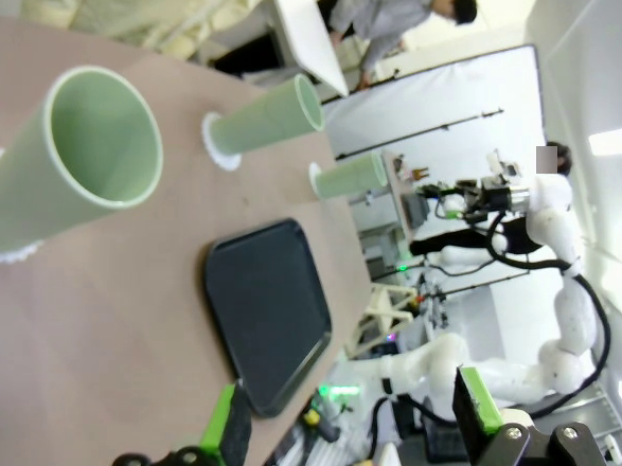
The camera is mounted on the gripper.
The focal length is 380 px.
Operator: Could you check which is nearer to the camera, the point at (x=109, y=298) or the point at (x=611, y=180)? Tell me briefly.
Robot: Closer: the point at (x=109, y=298)
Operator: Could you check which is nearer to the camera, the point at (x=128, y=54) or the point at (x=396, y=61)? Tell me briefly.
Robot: Closer: the point at (x=128, y=54)
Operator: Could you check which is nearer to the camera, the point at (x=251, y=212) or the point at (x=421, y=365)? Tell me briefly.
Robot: Closer: the point at (x=251, y=212)
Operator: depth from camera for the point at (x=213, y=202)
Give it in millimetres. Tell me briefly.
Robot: Approximately 540 millimeters.
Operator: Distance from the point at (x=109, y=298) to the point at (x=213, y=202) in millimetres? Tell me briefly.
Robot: roughly 235 millimeters
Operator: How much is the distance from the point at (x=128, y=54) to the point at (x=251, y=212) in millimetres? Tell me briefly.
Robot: roughly 318 millimeters
